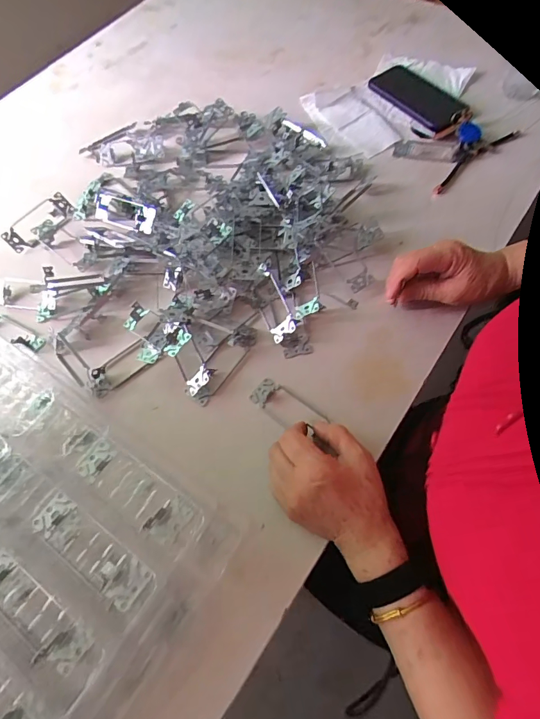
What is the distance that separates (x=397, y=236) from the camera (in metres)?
0.586

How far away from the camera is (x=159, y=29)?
2.881 ft

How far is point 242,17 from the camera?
0.891 metres

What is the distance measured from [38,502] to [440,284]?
1.508 feet

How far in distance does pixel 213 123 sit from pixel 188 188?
0.137 metres

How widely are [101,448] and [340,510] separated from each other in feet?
0.712

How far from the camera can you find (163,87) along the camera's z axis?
0.790m

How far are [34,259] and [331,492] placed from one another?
53.6 cm

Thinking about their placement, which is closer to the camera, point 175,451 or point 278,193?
point 175,451

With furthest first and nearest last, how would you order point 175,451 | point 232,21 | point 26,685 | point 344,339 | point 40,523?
point 232,21 → point 344,339 → point 175,451 → point 40,523 → point 26,685

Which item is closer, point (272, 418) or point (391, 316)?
point (272, 418)

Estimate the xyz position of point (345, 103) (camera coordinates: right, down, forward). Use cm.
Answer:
(12.7, -42.7, 71.1)

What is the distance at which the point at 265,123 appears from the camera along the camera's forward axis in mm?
689

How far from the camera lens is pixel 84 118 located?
0.765 metres

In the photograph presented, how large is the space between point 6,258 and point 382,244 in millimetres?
528

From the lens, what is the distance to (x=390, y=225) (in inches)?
23.51

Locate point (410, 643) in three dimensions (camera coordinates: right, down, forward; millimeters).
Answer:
(112, 226, 340)

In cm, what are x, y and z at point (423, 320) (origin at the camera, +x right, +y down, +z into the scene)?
(18.9, -4.8, 52.4)

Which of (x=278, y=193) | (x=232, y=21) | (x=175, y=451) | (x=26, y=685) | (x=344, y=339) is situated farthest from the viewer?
(x=232, y=21)

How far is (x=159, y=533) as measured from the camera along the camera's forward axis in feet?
1.103

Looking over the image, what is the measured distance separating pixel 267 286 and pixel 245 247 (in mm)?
61

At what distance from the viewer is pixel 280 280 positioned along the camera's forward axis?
564 millimetres
